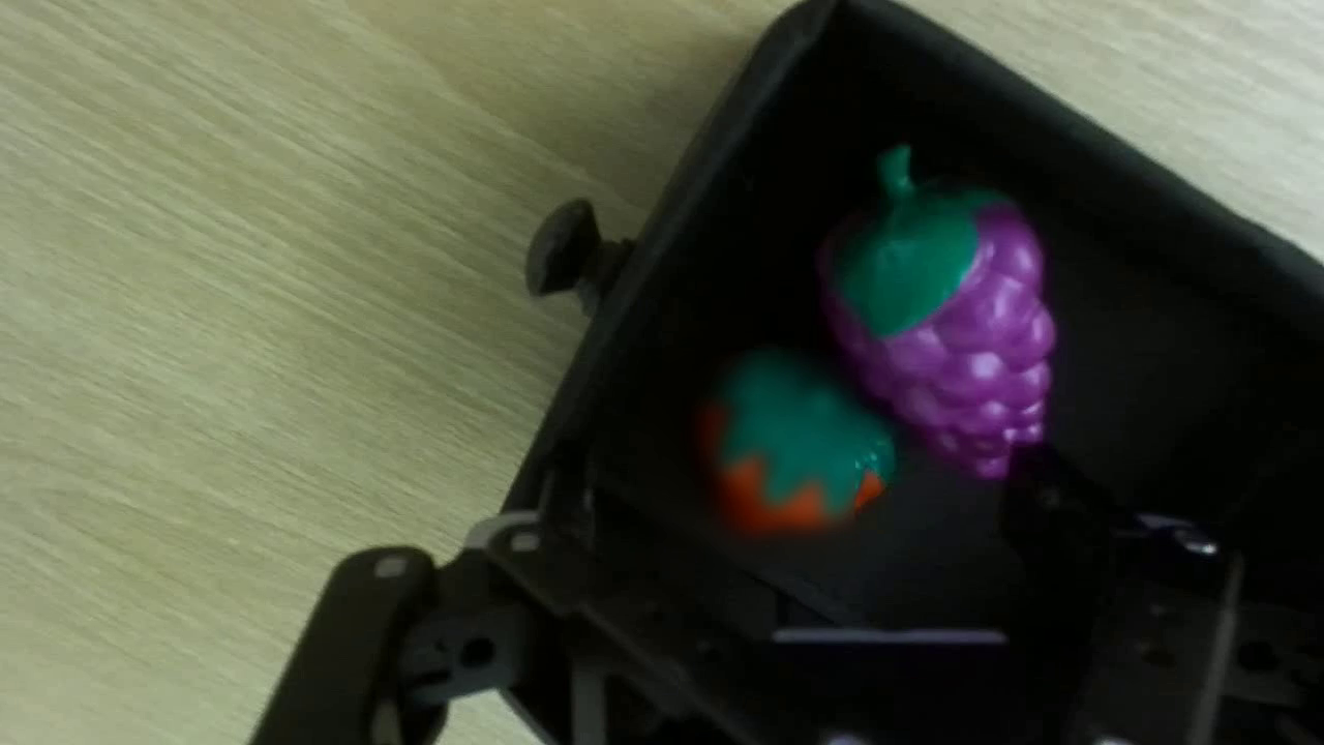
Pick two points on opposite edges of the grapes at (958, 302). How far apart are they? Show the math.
True size ≈ 4.7 cm
Opposite edges: (889, 408), (1020, 211)
Size in the image = sqrt((1020 - 889)^2 + (408 - 211)^2) = 237 px
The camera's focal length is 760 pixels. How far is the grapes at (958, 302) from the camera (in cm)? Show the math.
Depth = focal length * true size / size in the image = 760 * 4.7 / 237 = 15.1 cm
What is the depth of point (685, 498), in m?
0.219
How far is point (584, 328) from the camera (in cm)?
21.1
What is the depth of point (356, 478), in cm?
24.1
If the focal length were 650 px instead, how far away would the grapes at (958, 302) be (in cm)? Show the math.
Depth = focal length * true size / size in the image = 650 * 4.7 / 237 = 12.9 cm
